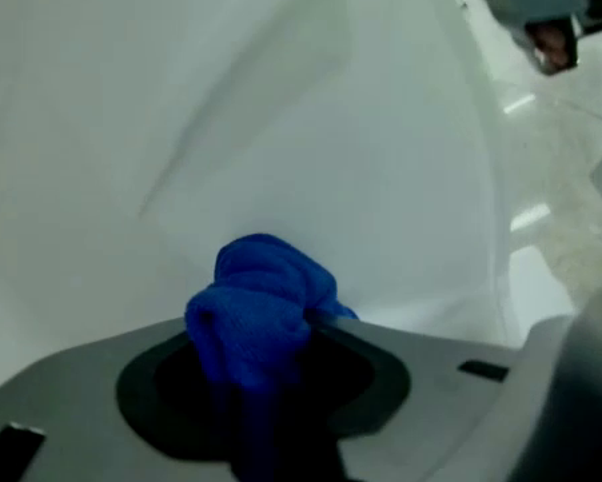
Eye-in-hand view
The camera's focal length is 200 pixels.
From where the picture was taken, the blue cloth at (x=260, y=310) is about 72 mm away.
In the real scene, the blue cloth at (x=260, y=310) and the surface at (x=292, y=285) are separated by 23 mm, point to point.
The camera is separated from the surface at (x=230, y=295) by 70 mm.
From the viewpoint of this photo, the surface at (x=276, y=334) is 72 mm away.
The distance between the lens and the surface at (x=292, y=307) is 81 mm.
